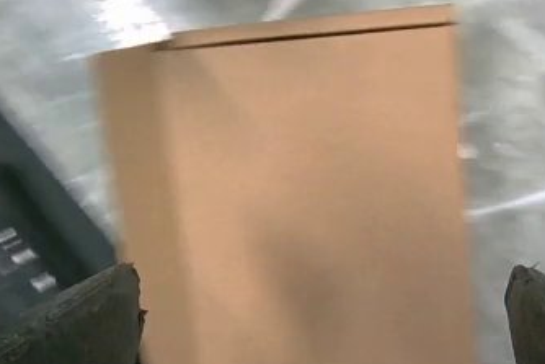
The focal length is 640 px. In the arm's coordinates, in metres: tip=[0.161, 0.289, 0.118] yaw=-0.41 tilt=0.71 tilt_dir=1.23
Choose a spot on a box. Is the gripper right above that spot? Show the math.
Box: at (284, 152)
Spot straight below the gripper: (341, 230)
Offset right in the picture: about -0.017 m
Offset up in the picture: about 0.025 m
Picture right, in the arm's axes = (cos(yaw), sin(yaw)) = (cos(-0.41), sin(-0.41)) = (0.917, -0.399)
Picture up, in the arm's axes = (-sin(yaw), cos(yaw)) = (0.399, 0.917)
Move = offset right * picture right + offset up * picture up = -0.017 * (0.917, -0.399) + 0.025 * (0.399, 0.917) = (-0.006, 0.030) m
New position = tip + move = (0.161, 0.289) + (-0.006, 0.030) = (0.155, 0.319) m
Distance to move = sqrt((-0.006)^2 + 0.030^2) = 0.031 m
Lined up (within 0.02 m)? 0.031 >= 0.02, so no
